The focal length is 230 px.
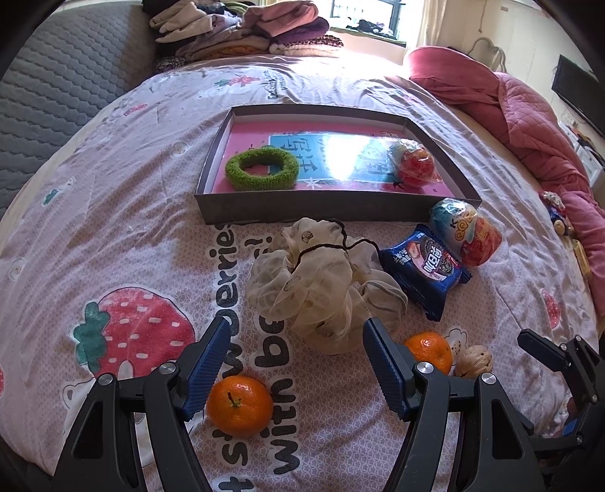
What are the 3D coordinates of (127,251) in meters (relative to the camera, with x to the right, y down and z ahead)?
(-0.159, -0.007, 0.174)

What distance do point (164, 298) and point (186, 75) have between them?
0.763m

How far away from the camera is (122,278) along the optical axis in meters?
0.155

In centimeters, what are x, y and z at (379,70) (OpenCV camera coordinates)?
(31.3, -73.9, 64.9)

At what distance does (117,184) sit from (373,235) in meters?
0.303

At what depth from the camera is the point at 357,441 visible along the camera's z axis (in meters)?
0.109

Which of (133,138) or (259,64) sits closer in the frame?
(133,138)

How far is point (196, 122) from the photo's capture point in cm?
31.2

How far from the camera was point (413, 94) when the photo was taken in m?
0.509

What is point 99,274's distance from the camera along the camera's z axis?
153mm

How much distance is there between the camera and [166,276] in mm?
162

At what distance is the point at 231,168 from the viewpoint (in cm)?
20.9

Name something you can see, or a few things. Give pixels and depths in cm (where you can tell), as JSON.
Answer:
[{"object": "red quilt", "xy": [536, 125]}, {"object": "tray", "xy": [324, 206], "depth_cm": 19.4}, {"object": "bed", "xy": [113, 235], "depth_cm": 18.2}]

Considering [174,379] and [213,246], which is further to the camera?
[213,246]

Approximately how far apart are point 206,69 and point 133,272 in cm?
75.2

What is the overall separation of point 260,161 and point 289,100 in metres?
0.231

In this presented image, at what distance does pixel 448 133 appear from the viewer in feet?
1.276

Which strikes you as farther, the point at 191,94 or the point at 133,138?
the point at 191,94
